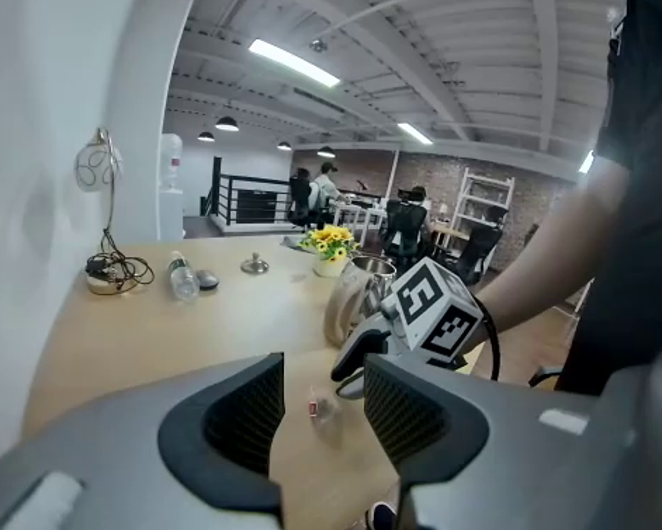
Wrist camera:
Is the surface at (294, 398) less than 60 centimetres out from the lens? Yes.
What's the distance to the surface at (197, 162) from the camera position? Answer in a sentence. It's 447.6 centimetres away.
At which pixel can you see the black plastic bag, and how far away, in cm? This photo doesn't show any black plastic bag.
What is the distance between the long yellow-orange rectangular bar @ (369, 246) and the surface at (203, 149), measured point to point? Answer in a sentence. I'd need a view that shows the long yellow-orange rectangular bar, and this one doesn't.
I'd like to know the distance between the surface at (443, 304) and the tea bag @ (318, 405). Tell me briefly. Best guess: 25.1 centimetres.
